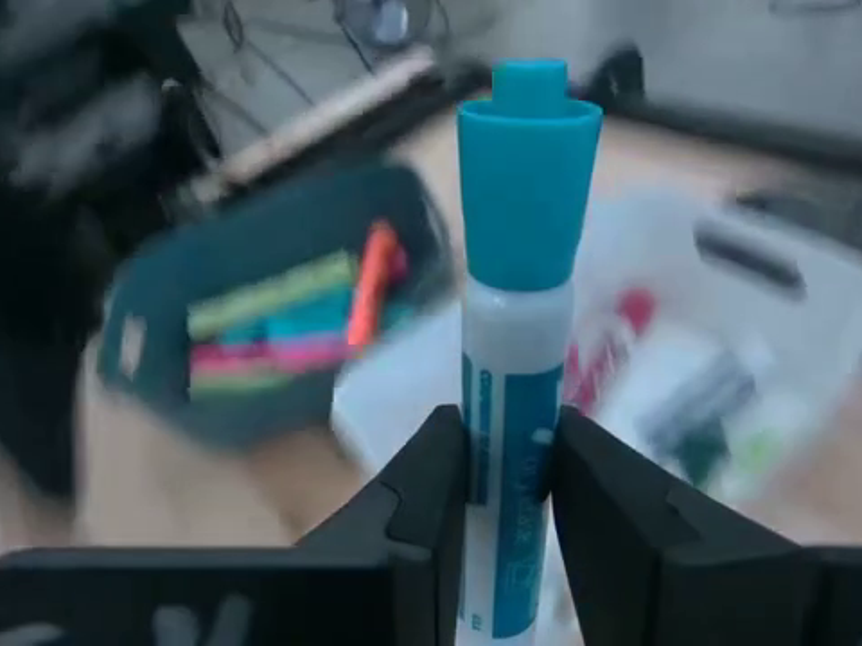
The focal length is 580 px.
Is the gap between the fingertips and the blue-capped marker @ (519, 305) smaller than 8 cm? yes
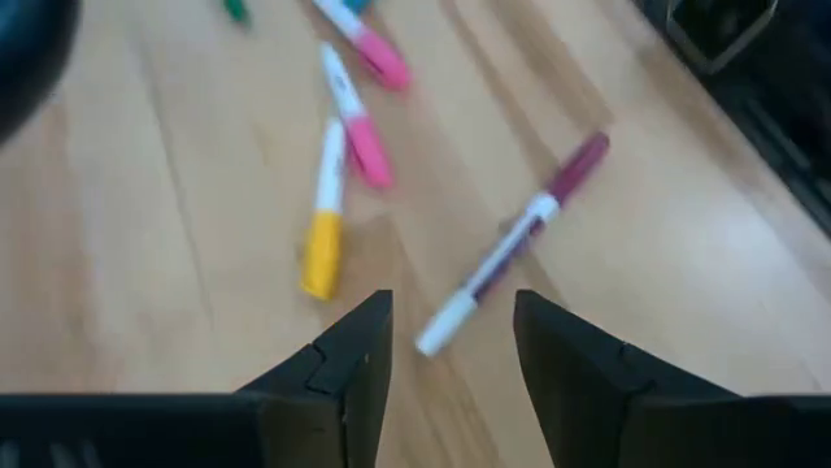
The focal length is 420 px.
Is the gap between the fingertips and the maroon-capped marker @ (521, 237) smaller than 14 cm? yes
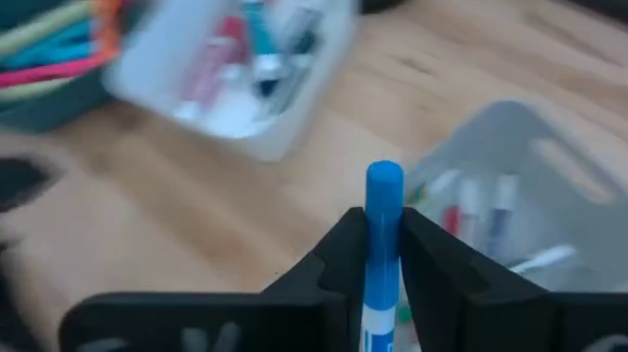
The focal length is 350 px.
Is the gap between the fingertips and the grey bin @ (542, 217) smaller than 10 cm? no
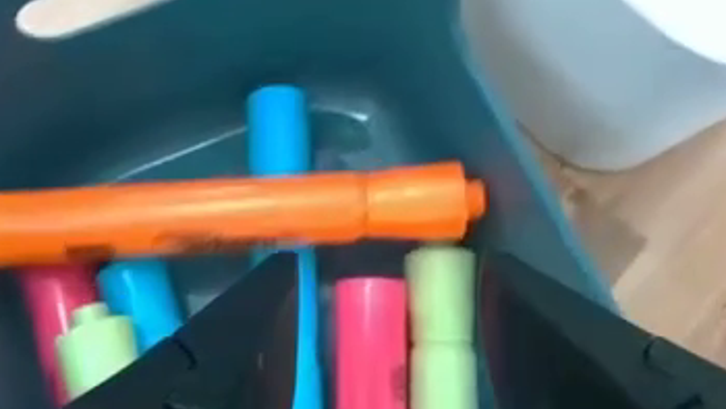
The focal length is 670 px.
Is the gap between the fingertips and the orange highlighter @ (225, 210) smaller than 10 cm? yes
